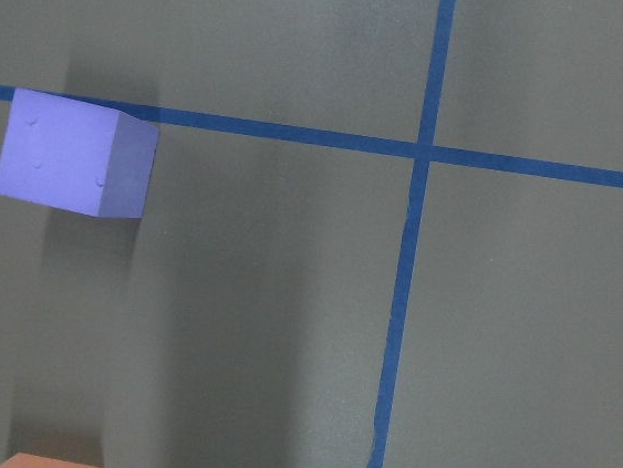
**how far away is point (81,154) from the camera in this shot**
0.283 m

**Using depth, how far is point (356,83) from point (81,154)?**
0.172 m

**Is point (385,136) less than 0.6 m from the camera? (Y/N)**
Y

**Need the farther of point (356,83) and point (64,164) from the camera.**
Point (356,83)

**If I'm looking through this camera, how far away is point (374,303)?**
0.334 m

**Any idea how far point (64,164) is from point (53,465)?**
0.203 m

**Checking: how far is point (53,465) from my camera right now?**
0.342 m

